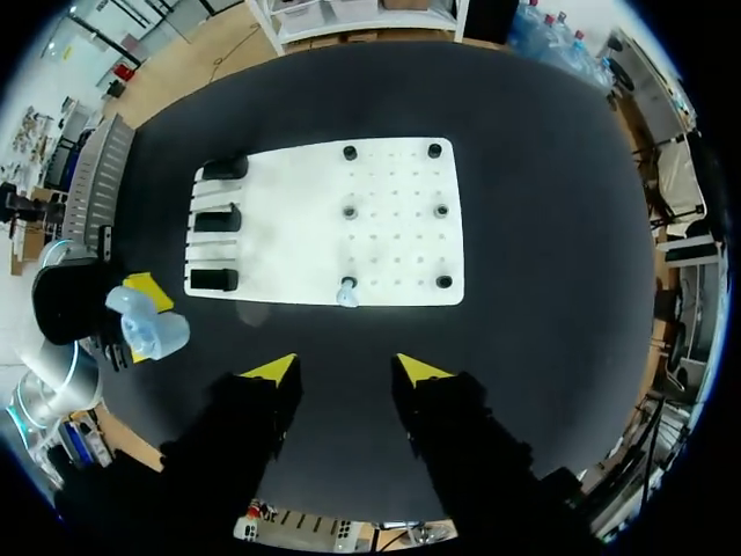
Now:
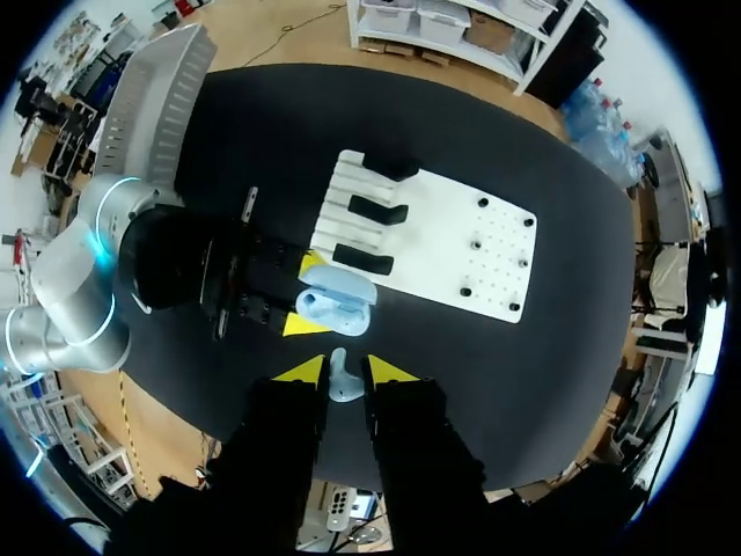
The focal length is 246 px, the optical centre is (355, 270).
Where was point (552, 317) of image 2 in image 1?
[528, 278]
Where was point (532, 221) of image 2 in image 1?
[439, 148]
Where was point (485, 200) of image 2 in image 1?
[351, 149]
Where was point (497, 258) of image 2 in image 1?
[394, 220]
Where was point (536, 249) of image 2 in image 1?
[461, 184]
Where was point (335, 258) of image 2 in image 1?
[192, 286]
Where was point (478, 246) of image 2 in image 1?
[357, 212]
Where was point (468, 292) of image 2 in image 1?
[355, 282]
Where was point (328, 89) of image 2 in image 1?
[190, 117]
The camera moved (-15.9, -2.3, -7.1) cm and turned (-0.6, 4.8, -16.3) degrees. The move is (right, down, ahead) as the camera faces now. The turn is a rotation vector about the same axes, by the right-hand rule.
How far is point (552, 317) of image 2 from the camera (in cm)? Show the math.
Same point in image 1: (528, 278)
Lens distortion: too large to triangulate
Depth by eye: about 28.0 cm
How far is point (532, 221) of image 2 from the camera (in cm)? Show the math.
Same point in image 1: (439, 148)
Lens distortion: too large to triangulate
Depth by eye: about 27.1 cm
